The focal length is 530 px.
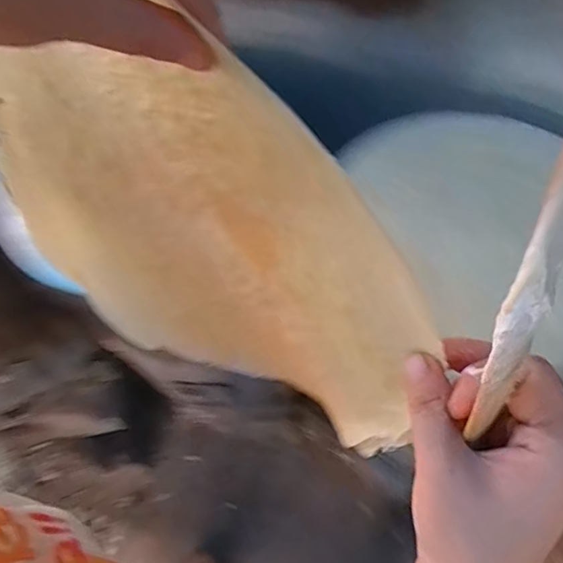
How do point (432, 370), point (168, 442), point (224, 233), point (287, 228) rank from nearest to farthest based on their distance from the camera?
point (432, 370), point (287, 228), point (224, 233), point (168, 442)

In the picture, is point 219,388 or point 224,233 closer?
point 224,233

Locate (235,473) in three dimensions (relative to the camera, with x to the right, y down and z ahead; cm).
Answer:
(-11.9, 49.9, 134.3)

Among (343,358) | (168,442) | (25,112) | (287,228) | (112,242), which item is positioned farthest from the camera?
(168,442)

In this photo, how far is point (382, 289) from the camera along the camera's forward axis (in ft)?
0.763

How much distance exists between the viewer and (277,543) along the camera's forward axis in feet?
4.172

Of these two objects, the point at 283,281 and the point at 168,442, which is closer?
the point at 283,281

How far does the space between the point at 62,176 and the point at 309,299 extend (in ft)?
0.778

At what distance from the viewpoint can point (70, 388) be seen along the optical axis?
1046 mm

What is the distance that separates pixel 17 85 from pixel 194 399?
0.754 m

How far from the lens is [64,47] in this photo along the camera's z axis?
29.6 cm

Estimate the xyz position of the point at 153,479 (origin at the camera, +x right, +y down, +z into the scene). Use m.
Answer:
(-0.360, 0.557, 1.467)

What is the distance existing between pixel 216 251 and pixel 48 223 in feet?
0.586

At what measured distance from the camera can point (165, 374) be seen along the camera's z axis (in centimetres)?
93.6

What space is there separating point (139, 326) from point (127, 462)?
34.18 inches

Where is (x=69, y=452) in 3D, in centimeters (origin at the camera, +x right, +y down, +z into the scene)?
(-47.6, 38.7, 118.5)

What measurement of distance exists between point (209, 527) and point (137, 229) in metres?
1.131

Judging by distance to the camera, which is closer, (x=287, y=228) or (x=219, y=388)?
(x=287, y=228)

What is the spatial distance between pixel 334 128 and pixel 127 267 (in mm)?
694

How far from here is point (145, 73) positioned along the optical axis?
26.0 centimetres

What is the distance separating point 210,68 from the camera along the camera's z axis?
21.0 cm

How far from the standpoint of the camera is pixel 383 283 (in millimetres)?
229

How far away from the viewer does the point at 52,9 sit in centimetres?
17.6
